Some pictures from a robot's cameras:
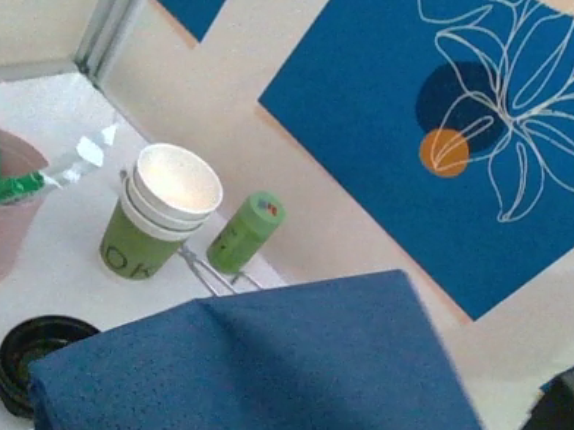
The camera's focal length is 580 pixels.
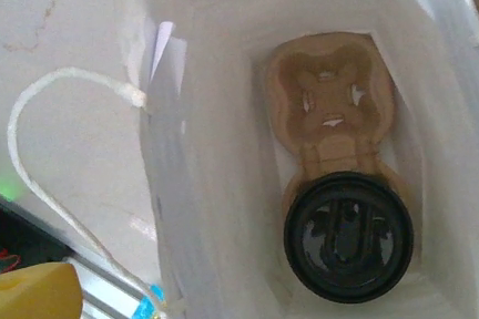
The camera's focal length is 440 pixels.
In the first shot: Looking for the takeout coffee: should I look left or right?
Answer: left
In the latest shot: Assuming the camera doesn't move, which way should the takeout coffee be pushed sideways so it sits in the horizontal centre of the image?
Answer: left
